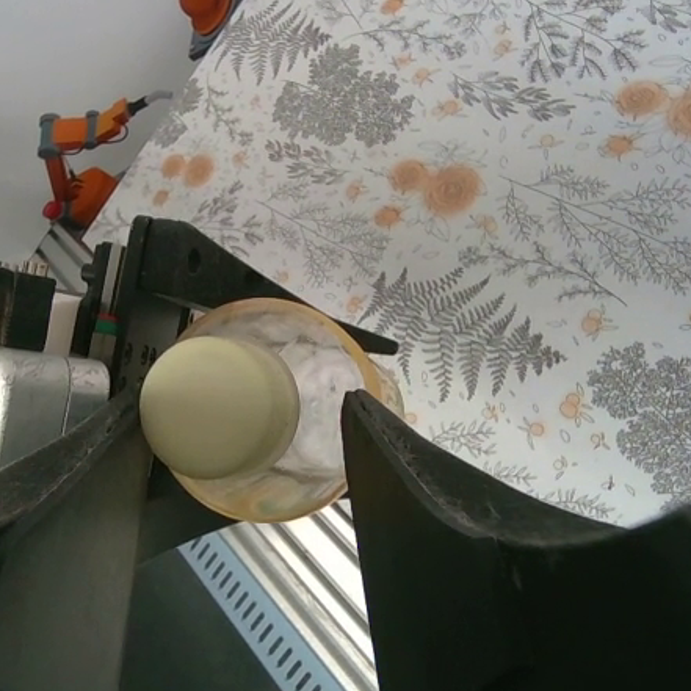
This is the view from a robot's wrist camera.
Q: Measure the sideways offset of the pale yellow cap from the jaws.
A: 0.6 cm to the left.
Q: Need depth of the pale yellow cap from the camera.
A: 12.4 cm.
